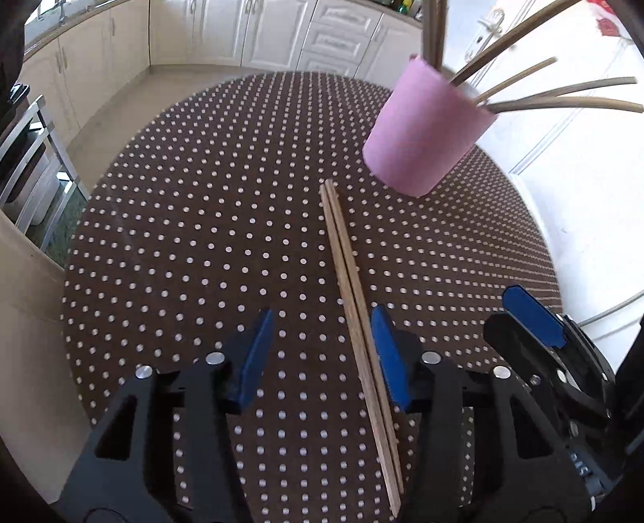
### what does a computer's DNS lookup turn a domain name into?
an IP address

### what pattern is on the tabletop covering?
small white dots on brown

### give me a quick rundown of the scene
A round table in a kitchen has a dotted covering, with a pair of thin wooden sticks lying on it and a pink cup holding more sticks near the far edge. Black gripper parts with blue tips reach in from the bottom. White cabinets run along the back.

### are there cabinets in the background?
Yes, white cabinets are visible at the top of the photo.

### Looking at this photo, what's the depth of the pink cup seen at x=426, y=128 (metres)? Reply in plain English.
I'd say 0.157 m.

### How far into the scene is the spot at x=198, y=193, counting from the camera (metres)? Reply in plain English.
Approximately 0.154 m.

